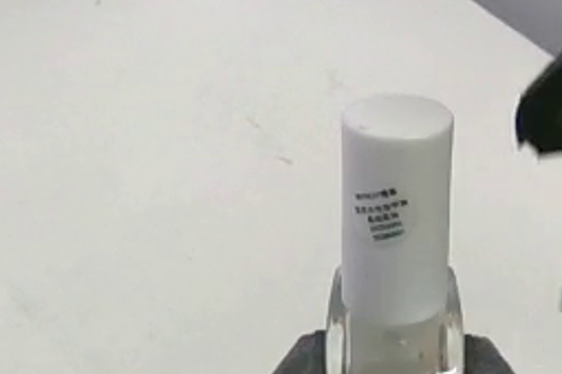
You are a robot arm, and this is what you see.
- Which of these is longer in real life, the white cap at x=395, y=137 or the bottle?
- the bottle
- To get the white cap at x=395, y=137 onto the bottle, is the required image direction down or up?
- down
